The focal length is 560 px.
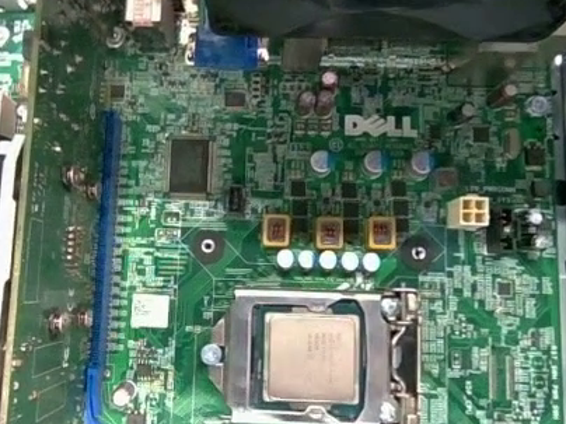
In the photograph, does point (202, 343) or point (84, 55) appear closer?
point (84, 55)

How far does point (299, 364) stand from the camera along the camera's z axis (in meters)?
0.19

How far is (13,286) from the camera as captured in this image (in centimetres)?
12.3

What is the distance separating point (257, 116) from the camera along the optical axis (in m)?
0.20

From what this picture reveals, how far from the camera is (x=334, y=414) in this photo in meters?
0.19

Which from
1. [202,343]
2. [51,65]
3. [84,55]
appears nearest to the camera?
[51,65]

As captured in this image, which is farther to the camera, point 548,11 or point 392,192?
point 392,192

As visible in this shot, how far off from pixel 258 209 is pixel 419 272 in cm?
6.1

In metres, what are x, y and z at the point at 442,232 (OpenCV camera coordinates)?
(0.056, 0.008, 0.203)

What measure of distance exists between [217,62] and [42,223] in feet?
0.31

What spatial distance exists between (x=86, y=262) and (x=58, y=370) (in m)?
0.04

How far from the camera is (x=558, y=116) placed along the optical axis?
0.724 feet

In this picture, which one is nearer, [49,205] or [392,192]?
[49,205]

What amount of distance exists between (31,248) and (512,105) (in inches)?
6.83

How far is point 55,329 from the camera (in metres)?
0.14

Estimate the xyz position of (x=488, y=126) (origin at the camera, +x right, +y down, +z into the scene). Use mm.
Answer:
(75, -31, 209)

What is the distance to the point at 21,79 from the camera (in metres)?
0.13

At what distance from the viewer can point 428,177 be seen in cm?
20.5

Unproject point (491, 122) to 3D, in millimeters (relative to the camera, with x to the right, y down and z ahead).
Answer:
(76, -33, 210)

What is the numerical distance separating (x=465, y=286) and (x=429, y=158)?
47mm

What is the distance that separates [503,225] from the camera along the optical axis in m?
0.20

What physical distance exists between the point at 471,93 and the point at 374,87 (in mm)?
36

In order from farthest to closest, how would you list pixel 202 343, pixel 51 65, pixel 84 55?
1. pixel 202 343
2. pixel 84 55
3. pixel 51 65
